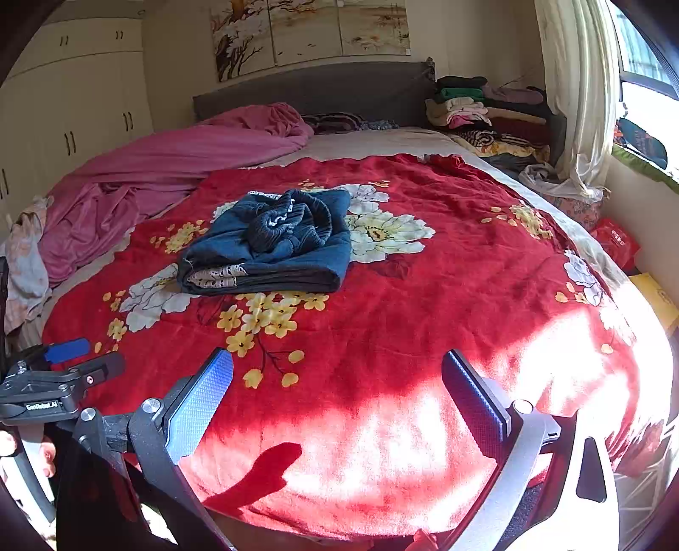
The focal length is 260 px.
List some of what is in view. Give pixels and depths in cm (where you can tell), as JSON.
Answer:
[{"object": "cream curtain", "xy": [572, 84]}, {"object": "grey headboard", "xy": [313, 94], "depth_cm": 173.0}]

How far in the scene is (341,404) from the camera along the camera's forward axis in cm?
16.1

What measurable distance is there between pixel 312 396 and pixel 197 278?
18.1 centimetres

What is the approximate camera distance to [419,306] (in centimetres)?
21.9

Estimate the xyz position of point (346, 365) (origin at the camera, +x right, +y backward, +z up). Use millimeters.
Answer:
(7, -183, -64)

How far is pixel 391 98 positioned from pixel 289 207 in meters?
2.00

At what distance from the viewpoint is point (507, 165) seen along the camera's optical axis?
128.9 centimetres

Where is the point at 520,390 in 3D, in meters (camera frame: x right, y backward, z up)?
(0.129, -0.137, -0.079)

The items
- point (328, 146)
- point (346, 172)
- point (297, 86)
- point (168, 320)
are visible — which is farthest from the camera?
point (297, 86)

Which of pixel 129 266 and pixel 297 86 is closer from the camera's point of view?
pixel 129 266

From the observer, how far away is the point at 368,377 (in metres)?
0.17

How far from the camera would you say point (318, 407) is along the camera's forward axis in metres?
0.16

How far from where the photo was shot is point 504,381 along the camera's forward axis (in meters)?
0.14

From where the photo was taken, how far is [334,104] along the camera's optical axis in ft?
5.74

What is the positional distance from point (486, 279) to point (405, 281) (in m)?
0.09

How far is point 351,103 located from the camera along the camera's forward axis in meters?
1.74

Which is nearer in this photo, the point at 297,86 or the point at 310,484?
the point at 310,484

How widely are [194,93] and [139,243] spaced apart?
252.9 cm
